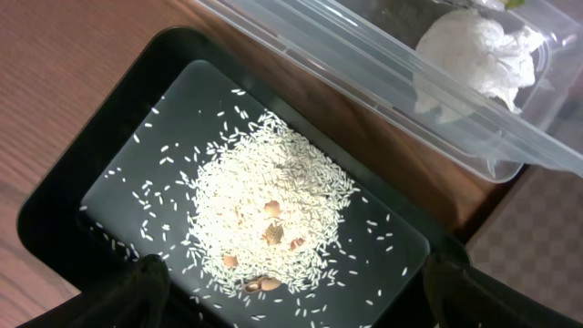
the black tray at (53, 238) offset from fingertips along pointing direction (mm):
98
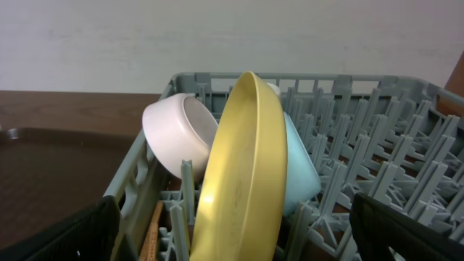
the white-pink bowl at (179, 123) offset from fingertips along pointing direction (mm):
173
